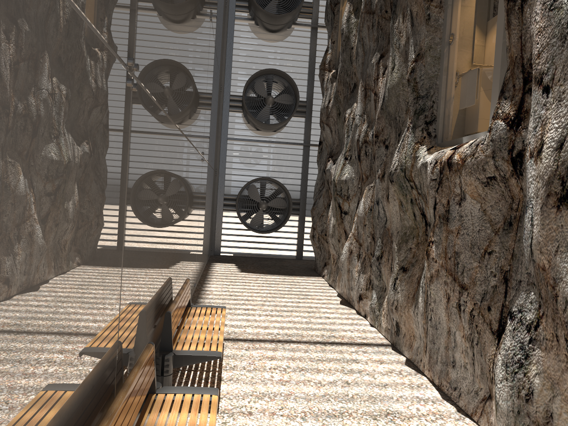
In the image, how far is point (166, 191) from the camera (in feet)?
15.0

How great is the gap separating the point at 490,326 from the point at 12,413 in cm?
371

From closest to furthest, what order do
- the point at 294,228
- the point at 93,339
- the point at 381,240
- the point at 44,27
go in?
the point at 44,27, the point at 93,339, the point at 381,240, the point at 294,228

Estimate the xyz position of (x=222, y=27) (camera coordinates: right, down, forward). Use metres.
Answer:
(-1.67, -5.06, 13.41)

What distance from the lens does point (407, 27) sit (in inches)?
265

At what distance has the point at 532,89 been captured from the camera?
3.80m

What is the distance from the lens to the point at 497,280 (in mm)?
4186

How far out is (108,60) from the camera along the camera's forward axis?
2358 millimetres

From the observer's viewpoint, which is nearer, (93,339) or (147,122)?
(93,339)

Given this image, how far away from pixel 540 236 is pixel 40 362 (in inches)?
120

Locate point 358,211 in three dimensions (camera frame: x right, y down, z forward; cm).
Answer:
(131, -3, 873)

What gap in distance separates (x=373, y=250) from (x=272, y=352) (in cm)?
288

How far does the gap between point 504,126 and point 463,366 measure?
229 cm

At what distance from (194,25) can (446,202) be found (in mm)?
3733

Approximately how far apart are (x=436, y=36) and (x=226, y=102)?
32.4 ft

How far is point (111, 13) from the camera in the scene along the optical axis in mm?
2347

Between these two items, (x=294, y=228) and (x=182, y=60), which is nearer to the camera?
(x=182, y=60)

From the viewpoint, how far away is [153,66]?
11.6 ft

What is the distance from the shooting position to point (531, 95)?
3848 millimetres

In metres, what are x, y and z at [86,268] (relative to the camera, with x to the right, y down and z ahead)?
(-0.88, 0.25, 2.20)

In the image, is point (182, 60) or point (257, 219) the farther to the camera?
point (257, 219)

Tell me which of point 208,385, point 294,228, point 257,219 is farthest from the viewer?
point 294,228

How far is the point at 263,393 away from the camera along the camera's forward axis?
4.68 metres
